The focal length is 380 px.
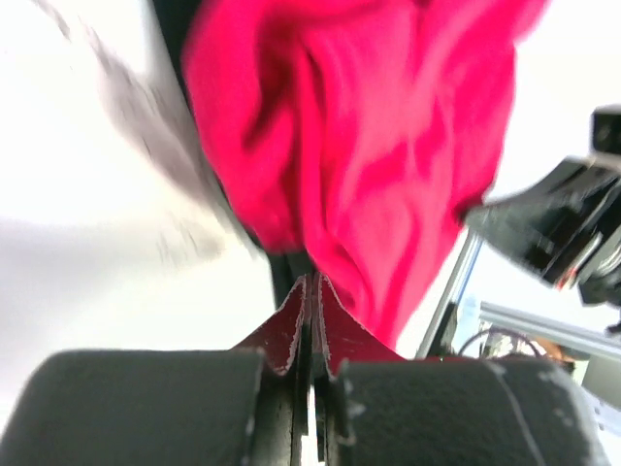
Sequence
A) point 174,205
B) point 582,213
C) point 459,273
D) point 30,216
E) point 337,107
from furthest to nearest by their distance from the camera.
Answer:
point 459,273 → point 582,213 → point 337,107 → point 174,205 → point 30,216

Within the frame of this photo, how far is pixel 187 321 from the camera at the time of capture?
0.145 meters

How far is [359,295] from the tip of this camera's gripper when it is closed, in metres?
0.039

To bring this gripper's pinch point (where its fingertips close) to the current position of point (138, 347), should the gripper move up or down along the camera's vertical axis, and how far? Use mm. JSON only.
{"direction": "down", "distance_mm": 20}

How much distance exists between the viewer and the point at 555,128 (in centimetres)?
53.1

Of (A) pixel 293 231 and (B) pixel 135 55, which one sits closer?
(B) pixel 135 55

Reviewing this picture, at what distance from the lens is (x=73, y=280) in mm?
106

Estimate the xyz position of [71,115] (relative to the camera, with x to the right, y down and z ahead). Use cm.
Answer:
(-6.3, -3.1, 9.8)

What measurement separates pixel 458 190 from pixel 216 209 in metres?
0.197

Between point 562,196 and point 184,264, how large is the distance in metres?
0.275

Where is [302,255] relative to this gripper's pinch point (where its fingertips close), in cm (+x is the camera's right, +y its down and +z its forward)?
(-0.5, -0.8, 3.4)

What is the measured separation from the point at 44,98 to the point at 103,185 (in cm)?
2.6

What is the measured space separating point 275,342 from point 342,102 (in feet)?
0.343

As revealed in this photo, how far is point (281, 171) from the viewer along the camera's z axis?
14.5 cm

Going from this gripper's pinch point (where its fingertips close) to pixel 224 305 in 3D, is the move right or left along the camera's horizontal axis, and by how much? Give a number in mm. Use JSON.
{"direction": "left", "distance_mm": 37}

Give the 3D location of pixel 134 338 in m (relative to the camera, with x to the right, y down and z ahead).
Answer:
(-0.061, 0.035, 0.127)

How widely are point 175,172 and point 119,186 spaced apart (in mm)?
20

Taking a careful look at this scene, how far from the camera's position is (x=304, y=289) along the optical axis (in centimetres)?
12.1

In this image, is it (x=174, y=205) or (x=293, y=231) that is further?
(x=293, y=231)

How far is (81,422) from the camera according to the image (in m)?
0.029

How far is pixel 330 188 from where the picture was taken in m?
0.156

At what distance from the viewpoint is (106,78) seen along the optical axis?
0.103m

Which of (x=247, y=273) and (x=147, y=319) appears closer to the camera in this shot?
(x=147, y=319)

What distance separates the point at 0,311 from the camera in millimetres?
93

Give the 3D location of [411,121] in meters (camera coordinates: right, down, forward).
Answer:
(0.053, -0.062, 0.209)

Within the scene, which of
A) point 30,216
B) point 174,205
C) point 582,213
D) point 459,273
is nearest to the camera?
point 30,216
